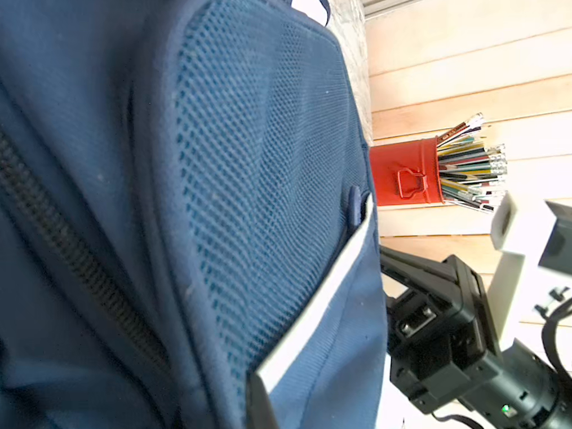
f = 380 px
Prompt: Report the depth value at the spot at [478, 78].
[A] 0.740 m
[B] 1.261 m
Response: [A] 0.740 m

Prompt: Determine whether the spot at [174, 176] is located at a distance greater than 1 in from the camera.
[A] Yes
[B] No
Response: [A] Yes

